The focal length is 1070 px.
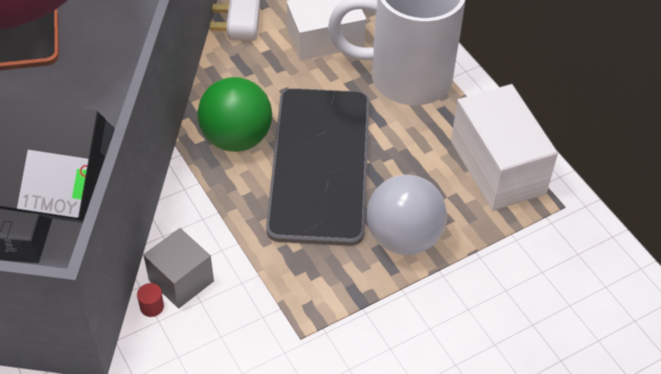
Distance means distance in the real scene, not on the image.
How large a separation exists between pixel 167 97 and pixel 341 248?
0.554 ft

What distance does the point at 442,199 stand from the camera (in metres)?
0.75

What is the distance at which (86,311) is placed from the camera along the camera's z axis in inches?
25.25

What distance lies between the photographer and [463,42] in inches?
61.55

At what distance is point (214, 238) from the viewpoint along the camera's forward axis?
2.561 feet

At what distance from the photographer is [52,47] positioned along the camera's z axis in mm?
879

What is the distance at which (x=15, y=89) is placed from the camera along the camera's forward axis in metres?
0.86

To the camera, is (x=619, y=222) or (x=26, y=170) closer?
(x=26, y=170)

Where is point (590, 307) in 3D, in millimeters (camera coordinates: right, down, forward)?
(182, 84, 750)

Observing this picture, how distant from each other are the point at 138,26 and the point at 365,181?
0.25 m

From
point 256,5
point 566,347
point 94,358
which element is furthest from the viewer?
point 256,5

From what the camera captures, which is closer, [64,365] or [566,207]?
[64,365]

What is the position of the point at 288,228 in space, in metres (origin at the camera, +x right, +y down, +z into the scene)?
(-0.031, 0.030, 0.775)

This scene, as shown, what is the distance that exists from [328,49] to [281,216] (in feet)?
0.58

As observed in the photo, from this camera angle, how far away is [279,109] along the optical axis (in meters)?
0.85

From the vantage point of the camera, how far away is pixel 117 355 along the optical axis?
720 mm

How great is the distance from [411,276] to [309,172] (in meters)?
0.11
